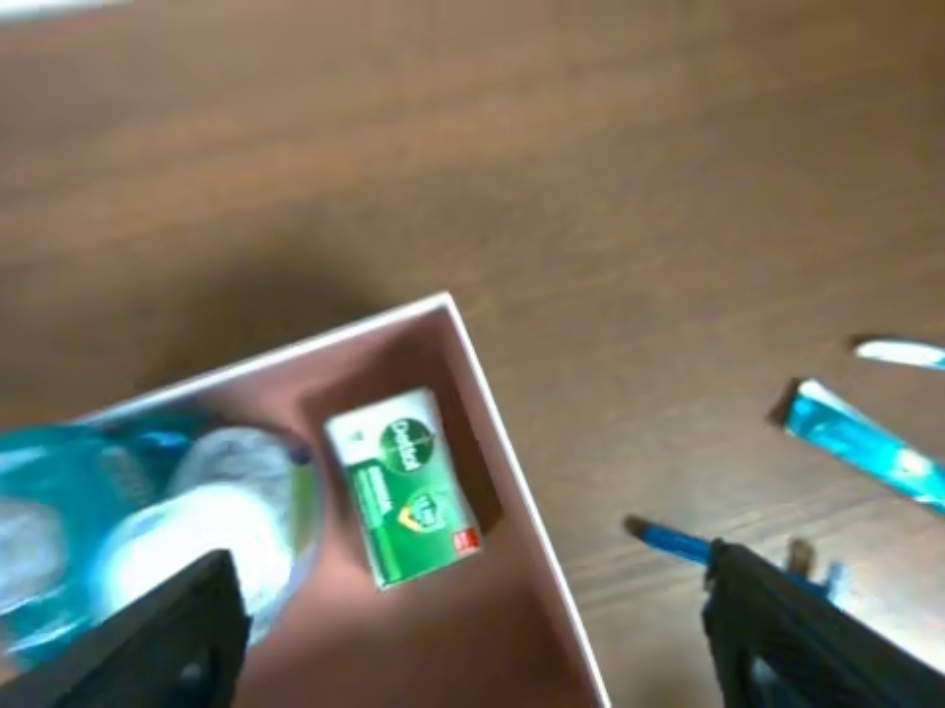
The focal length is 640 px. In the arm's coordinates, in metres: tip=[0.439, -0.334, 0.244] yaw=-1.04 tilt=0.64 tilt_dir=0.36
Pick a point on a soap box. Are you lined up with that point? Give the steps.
Soap box: at (408, 490)
Going straight down, the gripper lands at: (422, 503)
Error right in the picture ~ -0.007 m
Error up in the picture ~ 0.006 m
Picture right, in the arm's axes = (cos(yaw), sin(yaw)) = (cos(-1.04), sin(-1.04)) = (0.506, -0.862)
Picture up, in the arm's axes = (-sin(yaw), cos(yaw)) = (0.862, 0.506)
Move = error right * picture right + error up * picture up = -0.007 * (0.506, -0.862) + 0.006 * (0.862, 0.506) = (0.002, 0.009) m
Goal = tip + move = (0.439, -0.334) + (0.002, 0.009) = (0.441, -0.325) m
Distance to move = sqrt(0.002**2 + 0.009**2) = 0.009 m
Lined up (within 0.02 m)? 0.009 < 0.02, so yes
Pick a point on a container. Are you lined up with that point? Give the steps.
Container: at (501, 453)
Going straight down, the gripper lands at: (422, 503)
Error right in the picture ~ 0.032 m
Error up in the picture ~ 0.024 m
Picture right, in the arm's axes = (cos(yaw), sin(yaw)) = (cos(-1.04), sin(-1.04)) = (0.506, -0.862)
Picture up, in the arm's axes = (-sin(yaw), cos(yaw)) = (0.862, 0.506)
Move = error right * picture right + error up * picture up = 0.032 * (0.506, -0.862) + 0.024 * (0.862, 0.506) = (0.037, -0.015) m
Goal = tip + move = (0.439, -0.334) + (0.037, -0.015) = (0.476, -0.349) m
Distance to move = sqrt(0.037**2 + (-0.015)**2) = 0.040 m
Lined up (within 0.02 m)? 0.040 >= 0.02, so no
